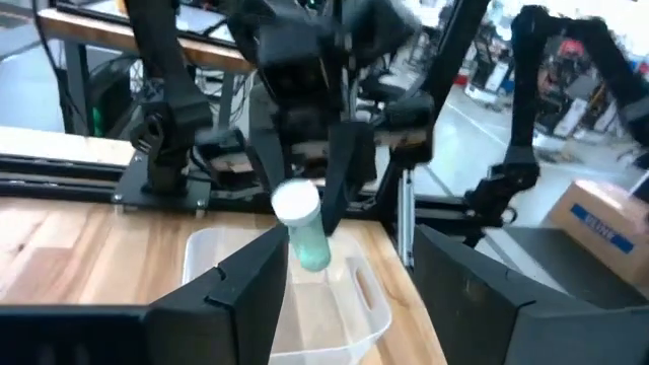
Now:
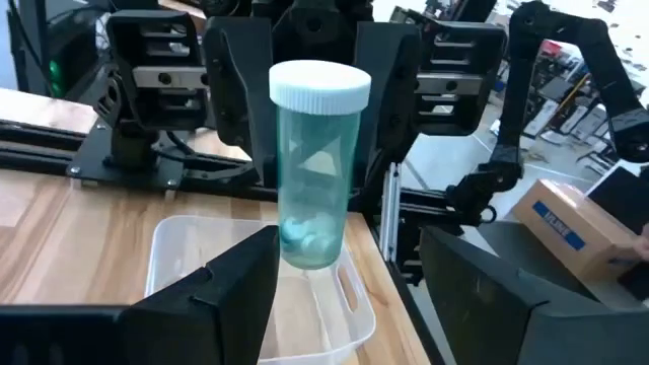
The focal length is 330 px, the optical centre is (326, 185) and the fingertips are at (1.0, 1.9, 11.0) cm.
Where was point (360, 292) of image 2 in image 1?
[377, 294]
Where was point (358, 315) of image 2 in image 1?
[376, 314]
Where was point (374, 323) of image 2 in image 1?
[390, 320]
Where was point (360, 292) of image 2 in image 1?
[377, 294]
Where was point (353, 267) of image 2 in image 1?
[371, 272]
